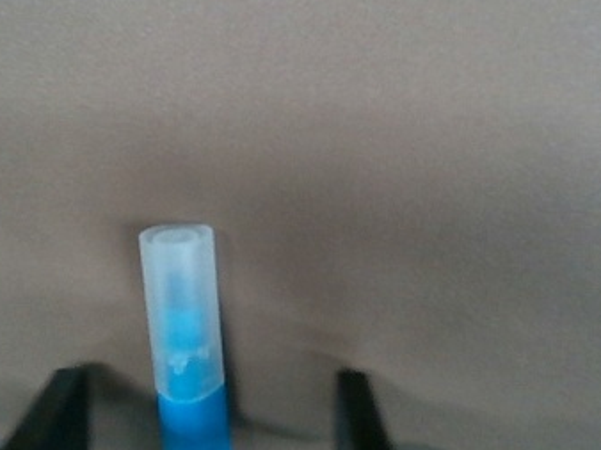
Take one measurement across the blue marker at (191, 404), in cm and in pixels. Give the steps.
Physical size ≈ 1.4 cm
Opposite edges: (159, 407), (225, 401)
Size in the image = √((225 - 159)² + (407 - 401)²) = 66 px
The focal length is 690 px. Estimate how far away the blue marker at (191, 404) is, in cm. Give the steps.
Depth = focal length × physical size / size in the image = 690 × 1.4 / 66 = 14.6 cm
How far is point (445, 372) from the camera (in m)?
0.154
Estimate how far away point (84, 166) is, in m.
0.148
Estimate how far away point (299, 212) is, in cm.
14.8
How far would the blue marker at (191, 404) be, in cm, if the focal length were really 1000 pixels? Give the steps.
Depth = focal length × physical size / size in the image = 1000 × 1.4 / 66 = 21.2 cm
